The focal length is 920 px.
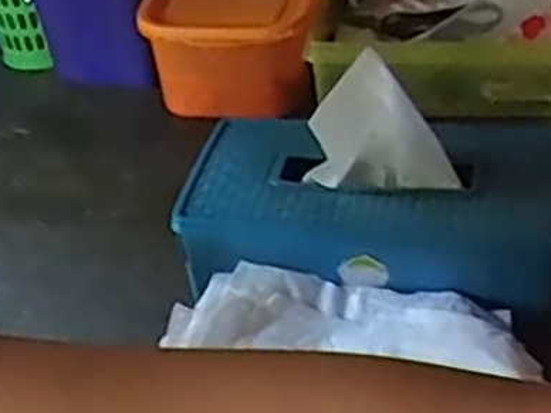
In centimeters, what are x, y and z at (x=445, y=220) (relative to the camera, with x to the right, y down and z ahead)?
(10.3, 0.9, 55.4)

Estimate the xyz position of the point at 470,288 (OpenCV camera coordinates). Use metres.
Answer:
(0.117, 0.049, 0.546)

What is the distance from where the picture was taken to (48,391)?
0.34 meters

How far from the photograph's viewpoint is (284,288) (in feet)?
1.84

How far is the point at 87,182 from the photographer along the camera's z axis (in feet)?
2.54

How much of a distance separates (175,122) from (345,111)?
345 millimetres

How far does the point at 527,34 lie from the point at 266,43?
0.823ft

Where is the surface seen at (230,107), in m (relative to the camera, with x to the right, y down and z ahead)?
(-0.038, -0.086, 0.820)

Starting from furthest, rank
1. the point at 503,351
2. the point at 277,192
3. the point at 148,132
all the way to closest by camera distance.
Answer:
the point at 148,132 > the point at 277,192 > the point at 503,351

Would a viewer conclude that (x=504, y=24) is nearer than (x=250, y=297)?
No

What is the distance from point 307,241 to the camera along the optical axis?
55.4 cm

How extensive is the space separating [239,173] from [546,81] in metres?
0.31

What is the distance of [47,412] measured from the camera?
0.34 m

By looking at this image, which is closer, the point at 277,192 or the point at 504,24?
the point at 277,192

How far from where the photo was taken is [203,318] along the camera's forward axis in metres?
0.54

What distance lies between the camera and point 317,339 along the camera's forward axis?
1.798 feet

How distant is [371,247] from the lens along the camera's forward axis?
21.72 inches

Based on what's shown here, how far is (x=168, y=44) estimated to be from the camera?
0.80m

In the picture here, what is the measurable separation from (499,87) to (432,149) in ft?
0.80

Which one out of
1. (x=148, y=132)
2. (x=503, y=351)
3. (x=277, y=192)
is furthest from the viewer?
(x=148, y=132)

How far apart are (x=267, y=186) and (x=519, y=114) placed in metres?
0.30

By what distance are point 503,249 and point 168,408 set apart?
0.27m
